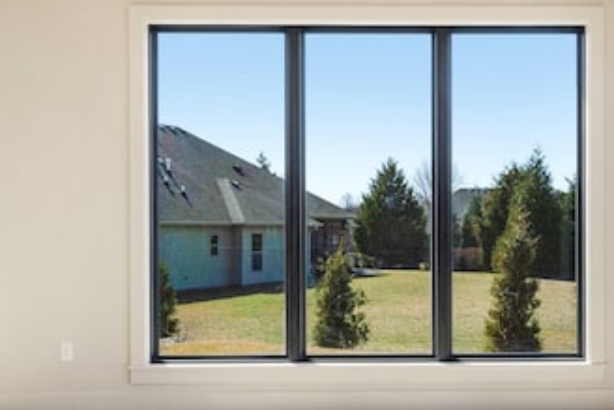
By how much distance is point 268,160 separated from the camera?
4856mm

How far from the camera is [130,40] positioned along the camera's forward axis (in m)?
4.77

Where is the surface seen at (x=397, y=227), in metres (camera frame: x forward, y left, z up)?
(4.79, -0.57, -0.14)

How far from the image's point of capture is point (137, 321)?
4.72m

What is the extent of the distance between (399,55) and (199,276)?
73.6 inches

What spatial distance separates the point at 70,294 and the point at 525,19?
321 centimetres

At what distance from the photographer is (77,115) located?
4772mm

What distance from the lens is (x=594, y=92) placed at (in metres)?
4.56

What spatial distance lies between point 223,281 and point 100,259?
0.74 metres

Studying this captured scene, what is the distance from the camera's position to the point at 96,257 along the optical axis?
15.6 feet

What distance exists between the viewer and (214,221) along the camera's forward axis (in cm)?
490

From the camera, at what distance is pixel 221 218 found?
4900 millimetres

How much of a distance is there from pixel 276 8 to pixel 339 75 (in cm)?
56

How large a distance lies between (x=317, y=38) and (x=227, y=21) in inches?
21.8

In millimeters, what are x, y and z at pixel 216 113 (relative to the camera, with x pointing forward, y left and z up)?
(4874, 556, 568)

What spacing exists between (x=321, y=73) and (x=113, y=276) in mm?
1771

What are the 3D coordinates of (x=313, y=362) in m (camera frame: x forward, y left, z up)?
(4.71, -0.04, -0.97)

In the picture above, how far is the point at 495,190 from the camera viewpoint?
4725 mm
